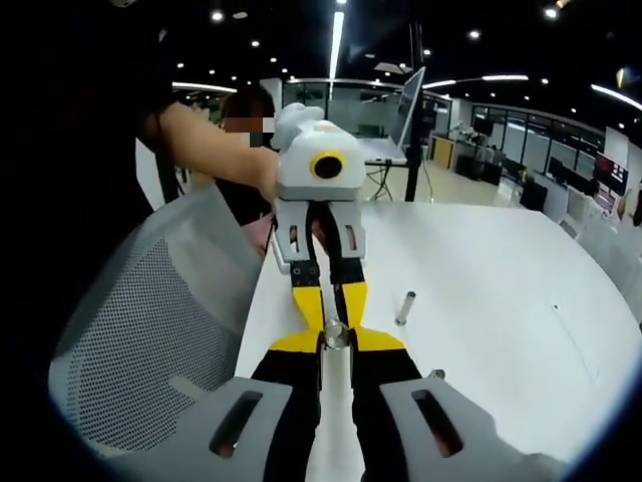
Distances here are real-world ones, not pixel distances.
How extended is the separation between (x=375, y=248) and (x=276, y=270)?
20.2 centimetres

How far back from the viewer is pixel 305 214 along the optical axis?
0.621 feet

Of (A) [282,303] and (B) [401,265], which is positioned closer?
(A) [282,303]

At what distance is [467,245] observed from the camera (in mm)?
439

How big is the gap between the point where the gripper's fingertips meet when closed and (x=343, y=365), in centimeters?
13.0

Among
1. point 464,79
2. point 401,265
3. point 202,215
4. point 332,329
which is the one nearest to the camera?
point 332,329

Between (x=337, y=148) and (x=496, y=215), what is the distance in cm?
75.6

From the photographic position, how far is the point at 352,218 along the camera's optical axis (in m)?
0.196

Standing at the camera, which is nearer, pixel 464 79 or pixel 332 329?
pixel 332 329

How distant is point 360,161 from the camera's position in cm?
16.5

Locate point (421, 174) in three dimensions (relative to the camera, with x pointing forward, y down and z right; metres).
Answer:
(4.003, -1.317, 1.913)

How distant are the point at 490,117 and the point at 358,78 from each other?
3834 millimetres

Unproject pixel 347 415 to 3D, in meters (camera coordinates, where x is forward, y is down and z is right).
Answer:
(0.164, 0.185, 0.019)

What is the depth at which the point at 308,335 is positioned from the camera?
10.1 cm

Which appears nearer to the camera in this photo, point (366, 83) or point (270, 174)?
point (270, 174)

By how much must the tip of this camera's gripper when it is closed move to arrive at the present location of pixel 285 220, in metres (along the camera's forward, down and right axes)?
(0.058, -0.077, -0.043)

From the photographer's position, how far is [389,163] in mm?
480

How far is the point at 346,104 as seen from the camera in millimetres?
4776

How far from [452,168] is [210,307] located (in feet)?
17.999

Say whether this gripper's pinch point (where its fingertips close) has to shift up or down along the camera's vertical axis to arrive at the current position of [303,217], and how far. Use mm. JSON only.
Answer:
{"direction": "up", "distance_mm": 80}

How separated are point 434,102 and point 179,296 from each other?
6.537 metres

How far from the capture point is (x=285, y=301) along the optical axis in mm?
305

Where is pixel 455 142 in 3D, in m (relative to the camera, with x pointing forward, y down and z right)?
(4.067, -2.280, 3.011)

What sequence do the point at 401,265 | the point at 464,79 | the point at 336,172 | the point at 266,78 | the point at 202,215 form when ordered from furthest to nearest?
the point at 266,78, the point at 464,79, the point at 401,265, the point at 202,215, the point at 336,172

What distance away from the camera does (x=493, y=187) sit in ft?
12.638

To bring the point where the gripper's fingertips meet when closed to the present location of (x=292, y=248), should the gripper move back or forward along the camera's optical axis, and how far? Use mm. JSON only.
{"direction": "forward", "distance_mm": 50}

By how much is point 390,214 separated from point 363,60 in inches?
210.37
